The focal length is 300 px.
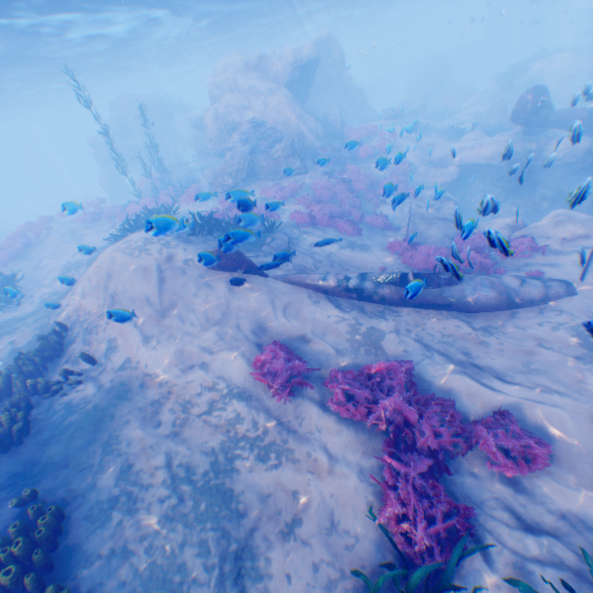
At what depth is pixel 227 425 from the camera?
6348mm

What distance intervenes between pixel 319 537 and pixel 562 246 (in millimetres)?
11193

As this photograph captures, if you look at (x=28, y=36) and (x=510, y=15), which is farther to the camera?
(x=510, y=15)

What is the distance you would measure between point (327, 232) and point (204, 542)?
11.1 meters

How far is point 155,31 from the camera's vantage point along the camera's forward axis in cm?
2470

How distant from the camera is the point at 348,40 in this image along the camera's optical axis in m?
67.2

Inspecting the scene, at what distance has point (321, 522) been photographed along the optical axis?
16.7 feet

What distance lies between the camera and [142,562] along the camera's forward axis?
16.2 feet

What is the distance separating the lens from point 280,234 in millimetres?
11453

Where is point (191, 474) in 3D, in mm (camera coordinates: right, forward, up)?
(-2046, 5770, -3471)

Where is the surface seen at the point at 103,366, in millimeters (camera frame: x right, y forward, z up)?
(-5304, 8141, -1921)

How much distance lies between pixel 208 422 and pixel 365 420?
10.9ft

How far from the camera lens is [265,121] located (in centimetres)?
2080

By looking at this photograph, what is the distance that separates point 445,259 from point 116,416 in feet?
25.9

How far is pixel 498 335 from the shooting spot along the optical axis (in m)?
7.63

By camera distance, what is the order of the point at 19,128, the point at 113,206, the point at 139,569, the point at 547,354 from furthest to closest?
the point at 19,128, the point at 113,206, the point at 547,354, the point at 139,569

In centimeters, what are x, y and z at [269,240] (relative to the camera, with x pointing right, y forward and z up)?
(-104, 1125, 213)

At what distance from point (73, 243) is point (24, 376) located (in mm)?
13768

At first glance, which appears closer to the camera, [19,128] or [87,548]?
[87,548]

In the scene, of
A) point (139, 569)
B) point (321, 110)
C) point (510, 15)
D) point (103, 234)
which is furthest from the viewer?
point (510, 15)

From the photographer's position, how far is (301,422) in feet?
20.7

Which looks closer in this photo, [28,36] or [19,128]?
[28,36]

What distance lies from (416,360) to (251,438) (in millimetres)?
4281
